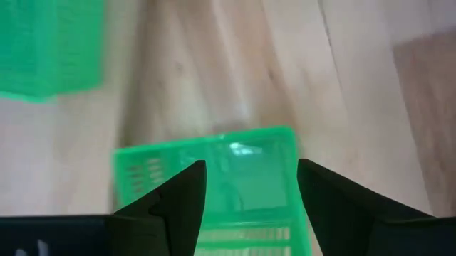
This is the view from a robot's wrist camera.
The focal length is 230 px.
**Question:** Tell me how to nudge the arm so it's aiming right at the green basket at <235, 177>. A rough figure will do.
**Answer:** left: 1 cm and down: 6 cm

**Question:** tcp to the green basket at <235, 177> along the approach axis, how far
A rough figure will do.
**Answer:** about 9 cm

